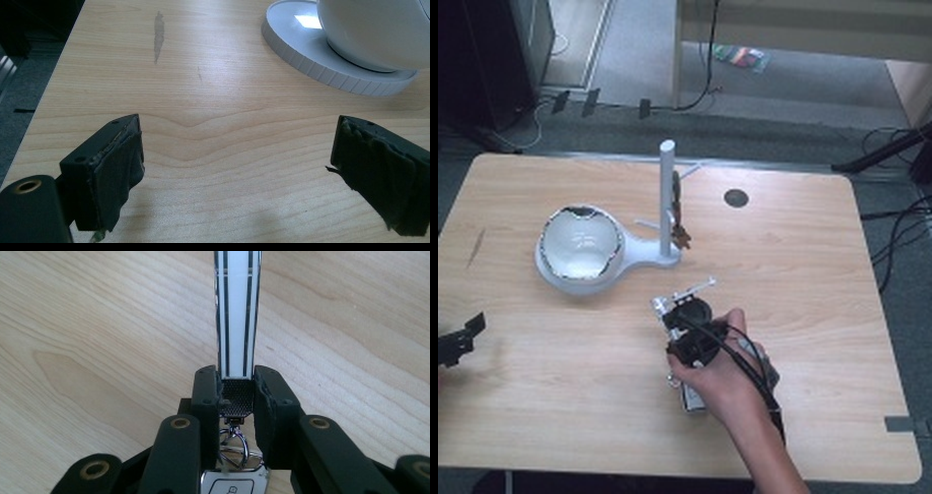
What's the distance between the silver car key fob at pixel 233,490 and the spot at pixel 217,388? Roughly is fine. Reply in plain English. roughly 50 mm
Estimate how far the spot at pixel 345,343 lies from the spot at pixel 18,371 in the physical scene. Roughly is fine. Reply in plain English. They're about 207 mm apart.
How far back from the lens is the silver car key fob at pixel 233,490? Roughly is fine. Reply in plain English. The camera is 106 mm from the silver car key fob at pixel 233,490.
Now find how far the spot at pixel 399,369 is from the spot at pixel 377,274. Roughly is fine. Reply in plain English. 60 mm or so.
